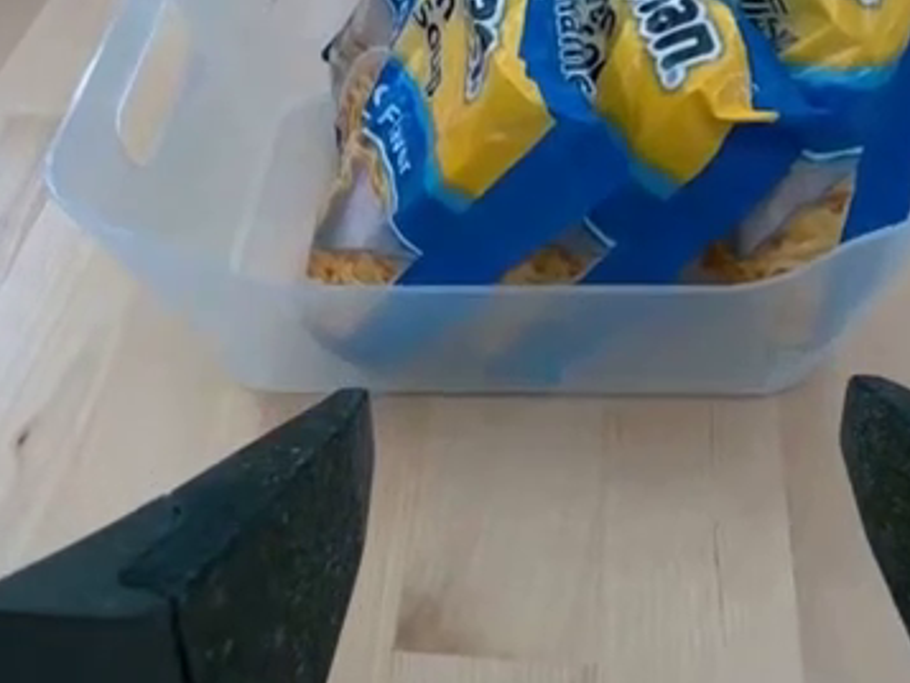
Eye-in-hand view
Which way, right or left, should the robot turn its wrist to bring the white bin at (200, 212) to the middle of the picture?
Left.

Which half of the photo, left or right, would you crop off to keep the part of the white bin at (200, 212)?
Right.

